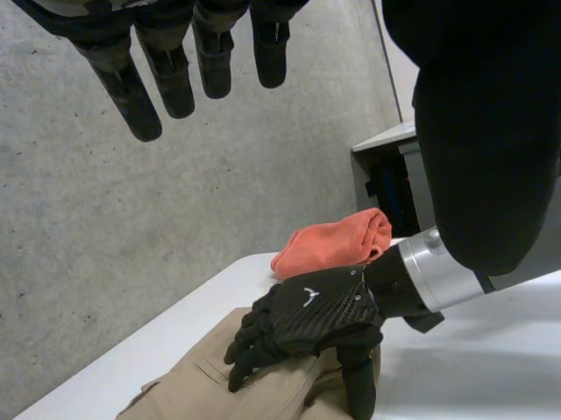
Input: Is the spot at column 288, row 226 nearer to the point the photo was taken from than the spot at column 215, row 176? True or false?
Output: false
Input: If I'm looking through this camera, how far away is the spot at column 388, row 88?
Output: approximately 245 centimeters
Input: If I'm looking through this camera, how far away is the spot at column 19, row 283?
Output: approximately 56 centimeters
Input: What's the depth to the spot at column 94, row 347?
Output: approximately 64 centimeters
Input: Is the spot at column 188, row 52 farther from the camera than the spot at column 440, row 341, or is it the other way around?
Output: the spot at column 188, row 52
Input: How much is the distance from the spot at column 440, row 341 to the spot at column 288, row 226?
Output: approximately 84 centimeters
